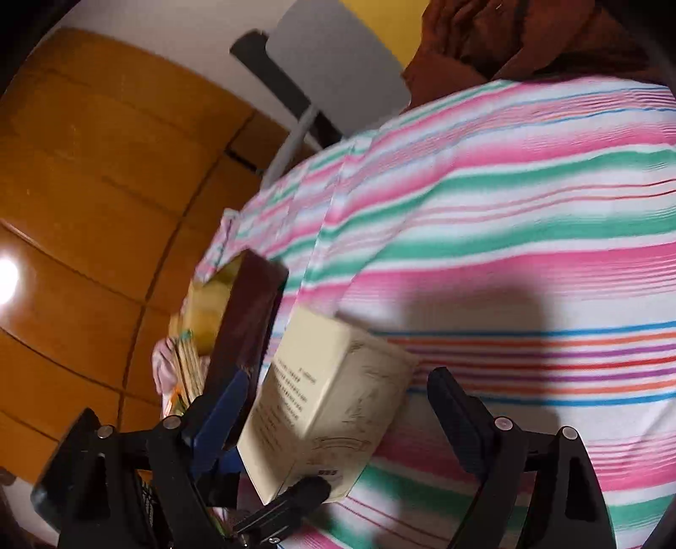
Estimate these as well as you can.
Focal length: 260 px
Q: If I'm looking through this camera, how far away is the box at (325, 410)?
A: 9.6 cm
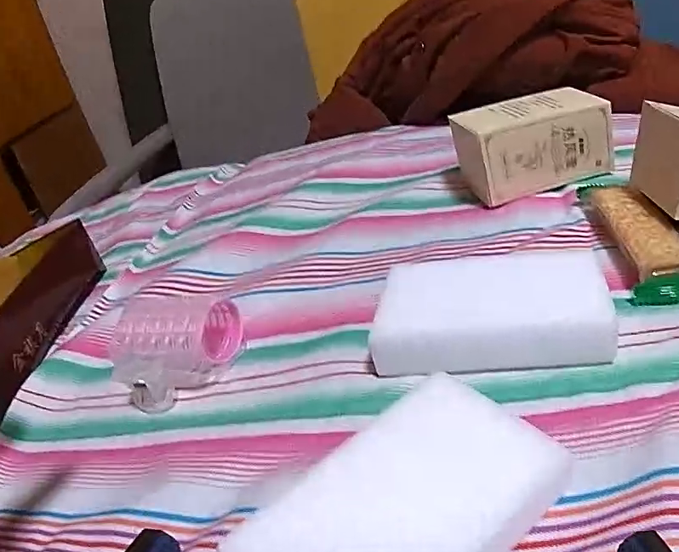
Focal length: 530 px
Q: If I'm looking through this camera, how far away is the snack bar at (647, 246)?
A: 21.2 cm
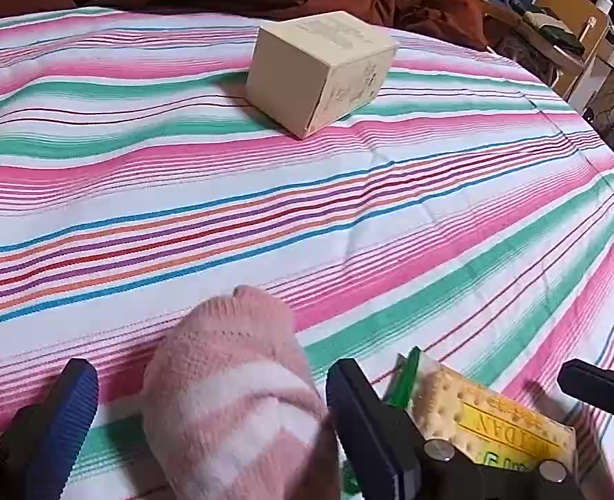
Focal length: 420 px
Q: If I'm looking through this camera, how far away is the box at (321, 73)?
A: 20.8 cm
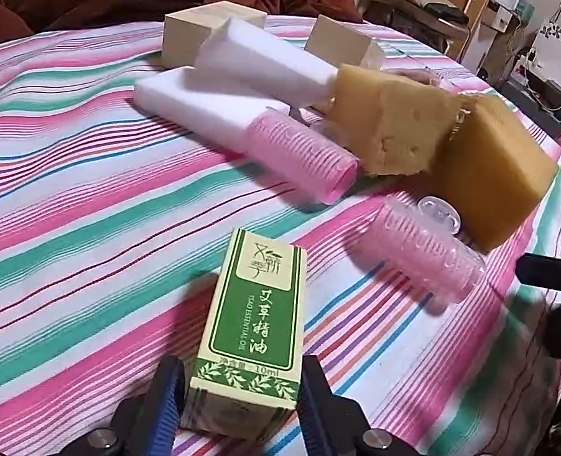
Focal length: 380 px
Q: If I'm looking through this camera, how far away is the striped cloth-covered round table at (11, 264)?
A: 13.6 cm
